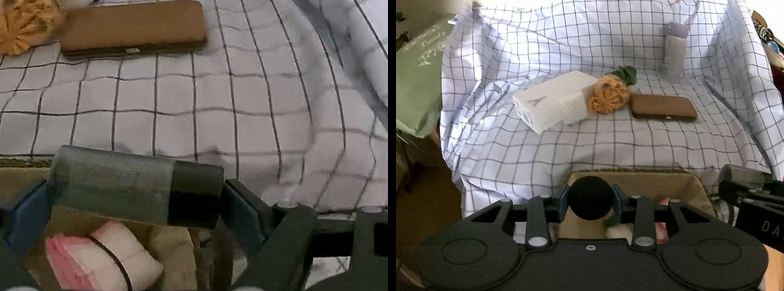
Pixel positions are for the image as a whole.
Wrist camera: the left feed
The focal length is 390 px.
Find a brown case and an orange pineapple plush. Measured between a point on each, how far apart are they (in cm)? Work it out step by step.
Brown case: at (136, 30), depth ≈ 39.3 cm
Orange pineapple plush: at (25, 15), depth ≈ 39.6 cm
Gap in the image plane ≈ 12.0 cm
Depth gap = 39.6 − 39.3 = 0.3 cm
Distance = √(gap in the image plane² + depth gap²) = √(12.0² + 0.3²) = 12.0 cm
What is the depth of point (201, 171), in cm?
13.0
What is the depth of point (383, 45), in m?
0.267
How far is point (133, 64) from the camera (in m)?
0.369
